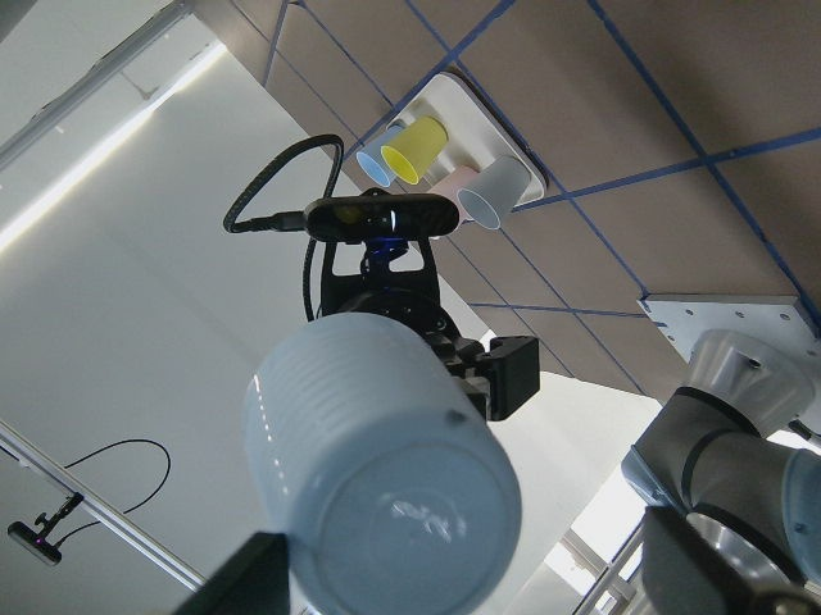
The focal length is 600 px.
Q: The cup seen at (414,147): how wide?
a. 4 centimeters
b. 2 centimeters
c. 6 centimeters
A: c
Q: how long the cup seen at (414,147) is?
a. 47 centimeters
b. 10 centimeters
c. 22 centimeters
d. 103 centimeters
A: b
